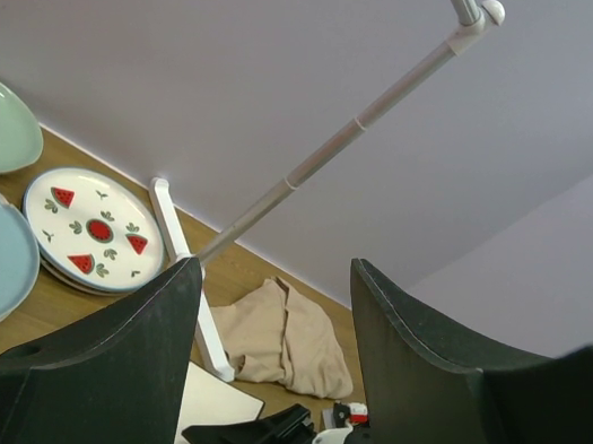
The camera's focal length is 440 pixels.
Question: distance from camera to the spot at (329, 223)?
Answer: ~36.4 inches

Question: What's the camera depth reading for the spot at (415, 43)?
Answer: ~27.0 inches

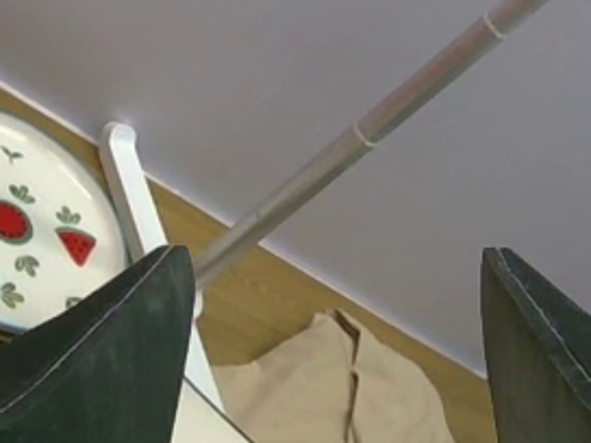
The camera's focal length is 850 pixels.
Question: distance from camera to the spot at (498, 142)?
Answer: ~34.5 inches

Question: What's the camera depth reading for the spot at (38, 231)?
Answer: ~26.9 inches

